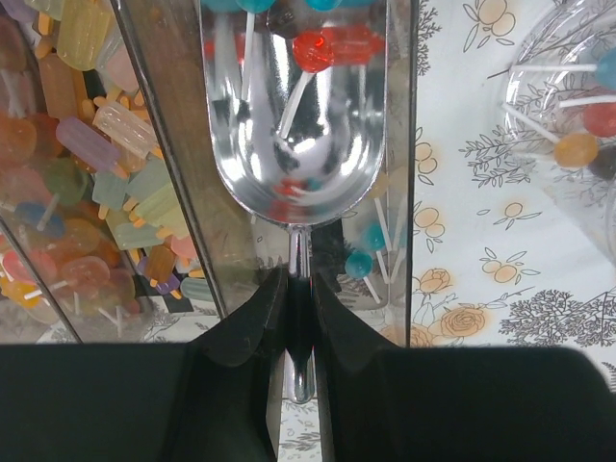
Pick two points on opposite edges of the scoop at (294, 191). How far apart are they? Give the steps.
True size ~ 11.5 cm
Edges: (294, 58), (294, 400)
Size in the image = 400 - 58 = 342 px
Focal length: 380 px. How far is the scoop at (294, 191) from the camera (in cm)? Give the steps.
Depth = focal length * true size / size in the image = 380 * 11.5 / 342 = 12.8 cm
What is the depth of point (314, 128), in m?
0.13
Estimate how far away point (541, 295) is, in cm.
21.8
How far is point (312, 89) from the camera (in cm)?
12.9
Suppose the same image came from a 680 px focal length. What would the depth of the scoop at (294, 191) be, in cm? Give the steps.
Depth = focal length * true size / size in the image = 680 * 11.5 / 342 = 22.9 cm
